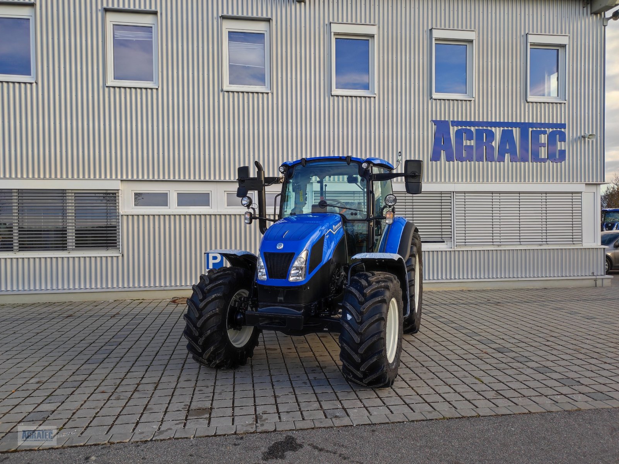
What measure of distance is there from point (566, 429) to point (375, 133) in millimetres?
7864

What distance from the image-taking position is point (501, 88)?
11.1m

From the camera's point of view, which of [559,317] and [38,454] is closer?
[38,454]

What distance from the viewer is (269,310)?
4793 mm

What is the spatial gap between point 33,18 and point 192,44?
307cm

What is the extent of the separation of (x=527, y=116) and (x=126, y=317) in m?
9.53

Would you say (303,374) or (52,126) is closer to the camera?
(303,374)

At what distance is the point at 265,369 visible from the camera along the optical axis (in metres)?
5.30

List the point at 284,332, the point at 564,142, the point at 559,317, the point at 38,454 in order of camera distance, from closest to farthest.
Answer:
1. the point at 38,454
2. the point at 284,332
3. the point at 559,317
4. the point at 564,142

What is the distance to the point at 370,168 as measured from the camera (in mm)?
5699

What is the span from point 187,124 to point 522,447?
855cm

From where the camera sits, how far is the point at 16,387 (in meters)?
4.79

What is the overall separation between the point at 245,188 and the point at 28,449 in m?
3.25

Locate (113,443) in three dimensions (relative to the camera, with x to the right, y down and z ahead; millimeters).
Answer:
(-1423, 1541, 3545)

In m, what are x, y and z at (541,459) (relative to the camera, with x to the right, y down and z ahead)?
(1.56, 1.53, 3.28)

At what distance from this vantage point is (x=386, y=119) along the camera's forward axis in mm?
10687

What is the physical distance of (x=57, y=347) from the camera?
6328 mm

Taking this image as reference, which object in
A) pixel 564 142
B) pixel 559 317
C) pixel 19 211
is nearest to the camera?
pixel 559 317

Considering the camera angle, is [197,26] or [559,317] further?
[197,26]

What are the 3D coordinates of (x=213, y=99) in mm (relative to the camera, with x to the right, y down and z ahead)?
(-1998, -2758, 10102)

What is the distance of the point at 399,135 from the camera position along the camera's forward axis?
10.8 metres

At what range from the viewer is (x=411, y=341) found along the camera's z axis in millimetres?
6465

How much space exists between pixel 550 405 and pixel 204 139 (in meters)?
7.99
